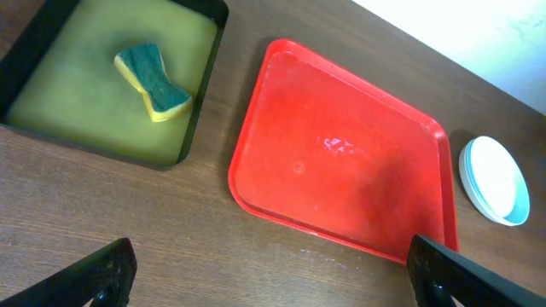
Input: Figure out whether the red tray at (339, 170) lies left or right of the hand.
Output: right
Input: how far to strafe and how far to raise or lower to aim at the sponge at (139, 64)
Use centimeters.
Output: left by 16.0, then up by 2.4
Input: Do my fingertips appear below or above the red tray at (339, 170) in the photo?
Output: below
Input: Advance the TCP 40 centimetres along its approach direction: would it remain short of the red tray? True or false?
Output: false
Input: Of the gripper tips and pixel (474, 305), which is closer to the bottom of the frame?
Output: pixel (474, 305)
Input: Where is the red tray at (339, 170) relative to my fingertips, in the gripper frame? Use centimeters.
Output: right by 10.3, then down by 14.1, then forward by 30.7
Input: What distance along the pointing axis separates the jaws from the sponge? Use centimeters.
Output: 26.9
